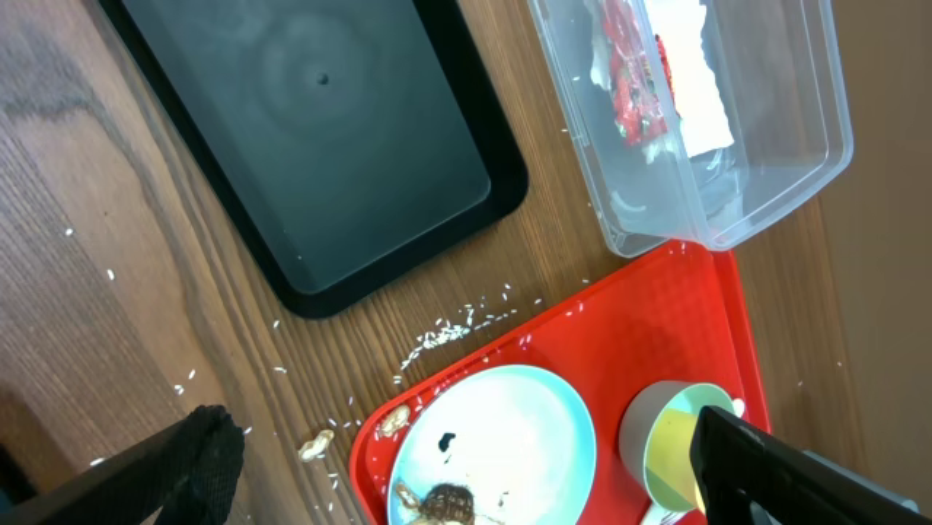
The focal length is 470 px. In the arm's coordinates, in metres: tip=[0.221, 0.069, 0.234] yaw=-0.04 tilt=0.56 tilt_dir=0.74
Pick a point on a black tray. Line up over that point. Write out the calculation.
Black tray: at (328, 99)
Going straight down, the gripper lands at: (314, 286)
Gap right in the picture ~ 0.009 m
Gap up in the picture ~ 0.125 m
Picture right, in the arm's axes = (cos(yaw), sin(yaw)) = (cos(-0.04), sin(-0.04)) = (0.999, -0.040)
Picture up, in the arm's axes = (-sin(yaw), cos(yaw)) = (0.040, 0.999)
Move = gap right * picture right + gap up * picture up = 0.009 * (0.999, -0.040) + 0.125 * (0.040, 0.999) = (0.014, 0.125) m
Target = tip + move = (0.221, 0.069) + (0.014, 0.125) = (0.235, 0.194) m
Distance to move = sqrt(0.014**2 + 0.125**2) = 0.126 m
Already lined up (within 0.02 m)? 0.126 >= 0.02, so no
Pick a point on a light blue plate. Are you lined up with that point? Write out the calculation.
Light blue plate: at (519, 457)
Going straight down, the gripper lands at: (314, 286)
Gap right in the picture ~ 0.160 m
Gap up in the picture ~ -0.149 m
Picture right, in the arm's axes = (cos(yaw), sin(yaw)) = (cos(-0.04), sin(-0.04)) = (0.999, -0.040)
Picture up, in the arm's axes = (-sin(yaw), cos(yaw)) = (0.040, 0.999)
Move = gap right * picture right + gap up * picture up = 0.160 * (0.999, -0.040) + (-0.149) * (0.040, 0.999) = (0.154, -0.155) m
Target = tip + move = (0.221, 0.069) + (0.154, -0.155) = (0.375, -0.086) m
Distance to move = sqrt(0.154**2 + (-0.155)**2) = 0.218 m
Lined up (within 0.02 m)? 0.218 >= 0.02, so no
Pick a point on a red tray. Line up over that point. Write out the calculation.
Red tray: at (651, 327)
Going straight down, the gripper lands at: (314, 286)
Gap right in the picture ~ 0.306 m
Gap up in the picture ~ -0.052 m
Picture right, in the arm's axes = (cos(yaw), sin(yaw)) = (cos(-0.04), sin(-0.04)) = (0.999, -0.040)
Picture up, in the arm's axes = (-sin(yaw), cos(yaw)) = (0.040, 0.999)
Move = gap right * picture right + gap up * picture up = 0.306 * (0.999, -0.040) + (-0.052) * (0.040, 0.999) = (0.304, -0.064) m
Target = tip + move = (0.221, 0.069) + (0.304, -0.064) = (0.525, 0.005) m
Distance to move = sqrt(0.304**2 + (-0.064)**2) = 0.311 m
Already lined up (within 0.02 m)? 0.311 >= 0.02, so no
